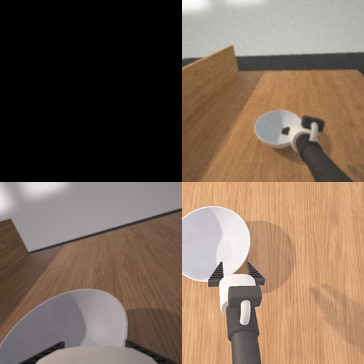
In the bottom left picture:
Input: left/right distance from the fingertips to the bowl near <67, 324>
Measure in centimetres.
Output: Left by 5.5cm.
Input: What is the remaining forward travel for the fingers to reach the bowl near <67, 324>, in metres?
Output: 0.178m.
